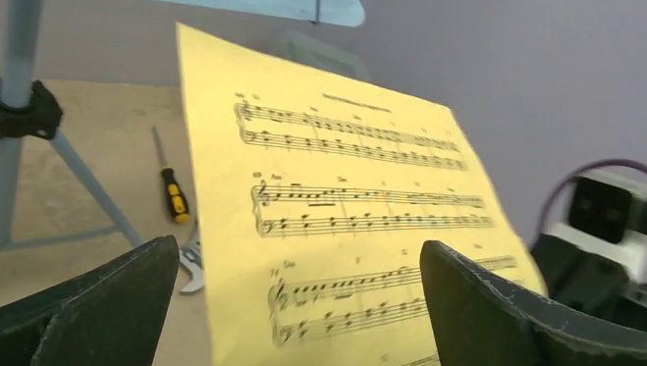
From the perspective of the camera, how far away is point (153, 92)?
2.629 ft

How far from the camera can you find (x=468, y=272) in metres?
0.108

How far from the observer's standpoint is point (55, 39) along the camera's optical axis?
642 mm

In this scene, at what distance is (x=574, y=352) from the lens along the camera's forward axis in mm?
62

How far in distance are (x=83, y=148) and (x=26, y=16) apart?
41.4 cm

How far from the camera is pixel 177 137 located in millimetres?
770

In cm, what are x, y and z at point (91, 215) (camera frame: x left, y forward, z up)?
(33.2, 60.1, -4.6)

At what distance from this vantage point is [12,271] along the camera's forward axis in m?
0.506

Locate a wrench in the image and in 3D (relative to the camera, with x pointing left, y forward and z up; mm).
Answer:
(190, 263), at (197, 628, -119)

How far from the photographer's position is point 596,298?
25.7 centimetres

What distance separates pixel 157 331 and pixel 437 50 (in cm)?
80.5

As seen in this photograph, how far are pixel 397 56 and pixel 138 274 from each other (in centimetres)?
85.7

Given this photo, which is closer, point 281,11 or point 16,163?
point 281,11

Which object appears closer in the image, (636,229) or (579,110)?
(636,229)

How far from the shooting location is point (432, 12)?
82.2cm

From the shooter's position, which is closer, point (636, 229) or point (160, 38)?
point (636, 229)

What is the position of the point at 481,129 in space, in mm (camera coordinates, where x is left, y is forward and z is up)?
(-287, 770, 98)

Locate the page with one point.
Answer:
[349,234]

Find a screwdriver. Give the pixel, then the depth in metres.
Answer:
(173,194), 0.664 metres
